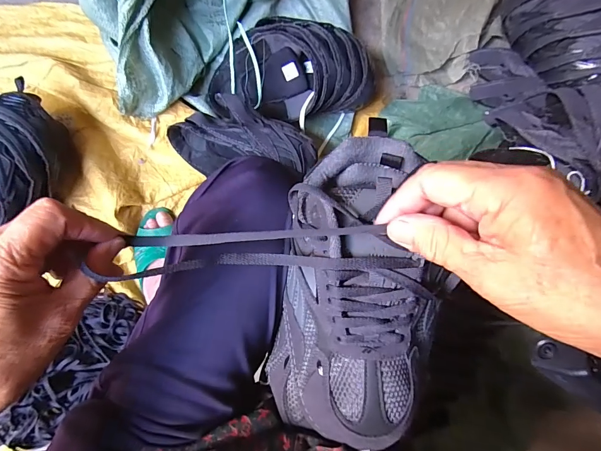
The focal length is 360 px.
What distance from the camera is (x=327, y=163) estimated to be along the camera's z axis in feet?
0.969

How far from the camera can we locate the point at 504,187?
0.539ft

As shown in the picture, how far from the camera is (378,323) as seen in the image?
0.853 ft

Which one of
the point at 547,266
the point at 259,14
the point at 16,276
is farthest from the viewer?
the point at 259,14

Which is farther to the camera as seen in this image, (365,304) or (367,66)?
(367,66)

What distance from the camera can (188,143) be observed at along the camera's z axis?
27.35 inches

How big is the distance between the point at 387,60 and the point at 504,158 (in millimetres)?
329

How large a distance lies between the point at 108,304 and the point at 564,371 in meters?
0.687

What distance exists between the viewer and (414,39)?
86.2cm

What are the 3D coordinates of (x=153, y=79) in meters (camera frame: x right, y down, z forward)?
(-0.267, -0.264, 0.640)

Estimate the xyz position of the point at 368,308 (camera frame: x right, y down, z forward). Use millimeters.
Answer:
(48, 60, 259)

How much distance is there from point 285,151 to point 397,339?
417 mm

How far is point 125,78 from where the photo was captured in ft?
1.970

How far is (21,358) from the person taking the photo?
18.4 centimetres

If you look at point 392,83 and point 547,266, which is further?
point 392,83

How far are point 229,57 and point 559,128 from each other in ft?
2.078

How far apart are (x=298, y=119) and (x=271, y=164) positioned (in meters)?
0.408

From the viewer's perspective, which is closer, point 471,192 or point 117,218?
point 471,192

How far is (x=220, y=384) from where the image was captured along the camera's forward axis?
0.307m

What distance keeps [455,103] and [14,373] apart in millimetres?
912

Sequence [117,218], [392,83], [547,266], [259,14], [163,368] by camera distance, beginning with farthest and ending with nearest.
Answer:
[392,83] > [259,14] > [117,218] > [163,368] > [547,266]

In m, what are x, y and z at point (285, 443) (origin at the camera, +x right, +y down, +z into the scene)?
(-0.012, 0.165, 0.265)

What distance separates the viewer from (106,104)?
2.192 feet
